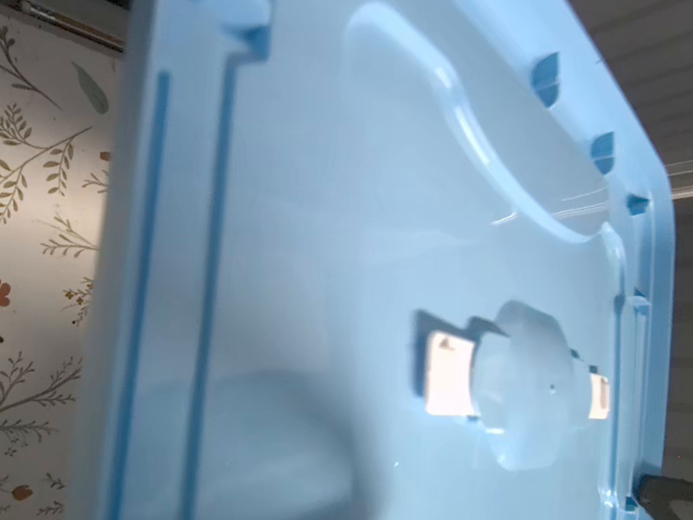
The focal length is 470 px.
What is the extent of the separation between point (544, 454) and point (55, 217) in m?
0.261

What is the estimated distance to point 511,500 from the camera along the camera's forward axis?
0.509 feet

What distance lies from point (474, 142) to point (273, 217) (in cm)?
7.8

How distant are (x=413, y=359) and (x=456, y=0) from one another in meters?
0.086

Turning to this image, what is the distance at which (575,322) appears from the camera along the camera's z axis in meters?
0.205

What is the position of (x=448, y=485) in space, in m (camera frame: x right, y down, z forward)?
(0.026, 0.057, 0.128)

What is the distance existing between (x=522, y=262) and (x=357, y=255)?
84 mm

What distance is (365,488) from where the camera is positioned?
0.360 ft

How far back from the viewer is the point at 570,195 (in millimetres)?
203

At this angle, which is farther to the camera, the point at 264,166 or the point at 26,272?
the point at 26,272

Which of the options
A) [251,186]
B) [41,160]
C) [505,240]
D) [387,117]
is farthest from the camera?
[41,160]

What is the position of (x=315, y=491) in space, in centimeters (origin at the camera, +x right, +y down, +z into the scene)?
(-0.7, 4.7, 9.9)

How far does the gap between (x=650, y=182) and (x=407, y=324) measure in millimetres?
239

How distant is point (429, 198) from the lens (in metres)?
0.123

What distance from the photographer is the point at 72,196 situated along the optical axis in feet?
0.839

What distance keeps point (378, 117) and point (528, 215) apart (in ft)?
0.269

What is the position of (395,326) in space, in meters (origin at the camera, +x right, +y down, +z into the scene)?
(0.010, 0.015, 0.112)

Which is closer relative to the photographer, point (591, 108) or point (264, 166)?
point (264, 166)

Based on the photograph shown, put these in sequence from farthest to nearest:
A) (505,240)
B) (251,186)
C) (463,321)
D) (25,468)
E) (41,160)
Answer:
(41,160) > (25,468) > (505,240) > (463,321) > (251,186)

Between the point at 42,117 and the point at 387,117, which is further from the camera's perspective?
the point at 42,117

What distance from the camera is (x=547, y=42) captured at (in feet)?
0.560

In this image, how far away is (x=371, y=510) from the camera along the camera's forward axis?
0.112 meters

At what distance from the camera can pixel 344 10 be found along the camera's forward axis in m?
0.096
